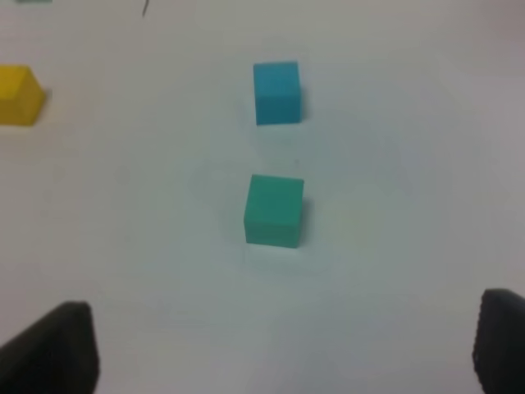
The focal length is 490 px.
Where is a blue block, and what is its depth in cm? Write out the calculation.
Position in the image: (276, 80)
Opposite edges: (276, 62), (279, 123)
Size in pixels = √((279 − 276)² + (123 − 62)²) = 61 px
Physical size ≈ 5.2 cm
Depth = focal length × physical size ÷ size in pixels = 490 × 5.2 ÷ 61 = 41.8 cm
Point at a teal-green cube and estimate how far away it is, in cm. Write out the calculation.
Position in the image: (274, 204)
Opposite edges: (270, 244), (277, 177)
Size in pixels = √((277 − 270)² + (244 − 177)²) = 67 px
Physical size ≈ 5.1 cm
Depth = focal length × physical size ÷ size in pixels = 490 × 5.1 ÷ 67 = 37.3 cm
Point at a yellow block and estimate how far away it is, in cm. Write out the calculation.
Position in the image: (22, 98)
Opposite edges: (22, 66), (22, 125)
Size in pixels = 125 − 66 = 59 px
Physical size ≈ 5.2 cm
Depth = focal length × physical size ÷ size in pixels = 490 × 5.2 ÷ 59 = 43.2 cm
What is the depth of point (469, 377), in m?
0.320
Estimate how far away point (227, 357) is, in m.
0.332
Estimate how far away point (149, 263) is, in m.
0.374
